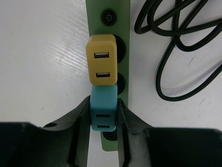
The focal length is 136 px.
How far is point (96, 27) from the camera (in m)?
0.147
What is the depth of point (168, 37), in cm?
18.3
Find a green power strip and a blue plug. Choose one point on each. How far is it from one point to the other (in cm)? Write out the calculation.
Green power strip: pixel (124, 24), depth ≈ 14.7 cm
Blue plug: pixel (103, 101), depth ≈ 12.7 cm
Gap across the image ≈ 8.3 cm
Depth gap = 14.7 − 12.7 = 2.0 cm
Total distance = √(gap across the image² + depth gap²) = √(8.3² + 2.0²) = 8.5 cm
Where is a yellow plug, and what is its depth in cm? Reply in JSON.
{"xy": [101, 64], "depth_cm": 11.7}
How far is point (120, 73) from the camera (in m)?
0.176
